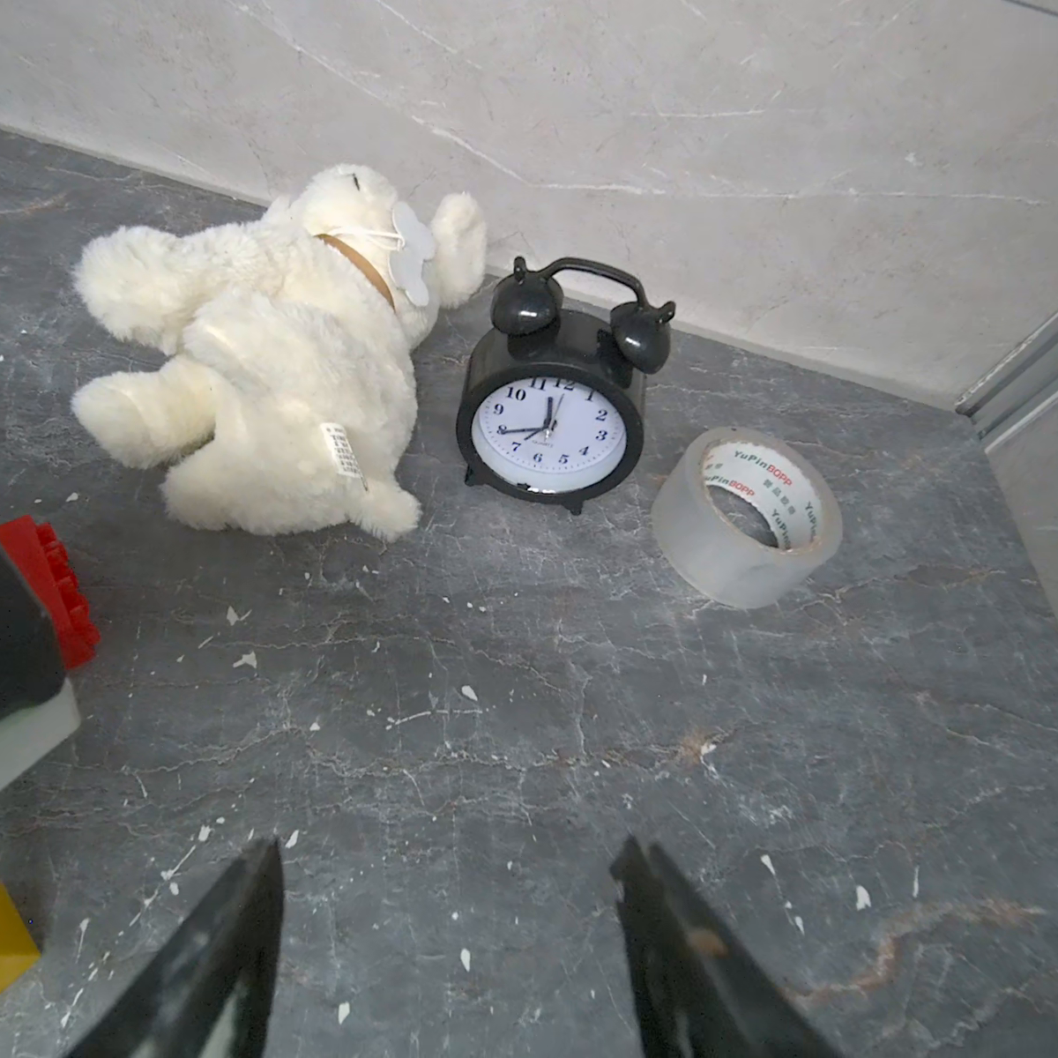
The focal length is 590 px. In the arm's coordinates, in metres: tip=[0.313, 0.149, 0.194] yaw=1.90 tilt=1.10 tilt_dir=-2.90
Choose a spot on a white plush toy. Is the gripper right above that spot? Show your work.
White plush toy: pixel (290, 306)
Going straight down, the gripper lands at: (385, 943)
Gap right in the picture ≈ -0.066 m
Gap up in the picture ≈ 0.201 m
Picture right, in the arm's axes = (cos(yaw), sin(yaw)) = (cos(1.90), sin(1.90)) = (-0.323, 0.946)
Picture up, in the arm's axes = (-sin(yaw), cos(yaw)) = (-0.946, -0.323)
Move = gap right × picture right + gap up × picture up = -0.066 × (-0.323, 0.946) + 0.201 × (-0.946, -0.323) = (-0.169, -0.127) m
New position = tip + move = (0.313, 0.149) + (-0.169, -0.127) = (0.144, 0.022) m
Length of the move = √((-0.169)² + (-0.127)²) = 0.211 m
Lined up (within 0.02 m)? 0.211 ≥ 0.02, so no
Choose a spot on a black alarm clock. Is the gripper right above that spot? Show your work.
Black alarm clock: pixel (560, 365)
Going straight down, the gripper lands at: (385, 943)
Gap right in the picture ≈ 0.057 m
Gap up in the picture ≈ 0.213 m
Picture right, in the arm's axes = (cos(yaw), sin(yaw)) = (cos(1.90), sin(1.90)) = (-0.323, 0.946)
Picture up, in the arm's axes = (-sin(yaw), cos(yaw)) = (-0.946, -0.323)
Move = gap right × picture right + gap up × picture up = 0.057 × (-0.323, 0.946) + 0.213 × (-0.946, -0.323) = (-0.220, -0.015) m
New position = tip + move = (0.313, 0.149) + (-0.220, -0.015) = (0.093, 0.134) m
Length of the move = √((-0.220)² + (-0.015)²) = 0.221 m
Lined up (within 0.02 m)? 0.221 ≥ 0.02, so no
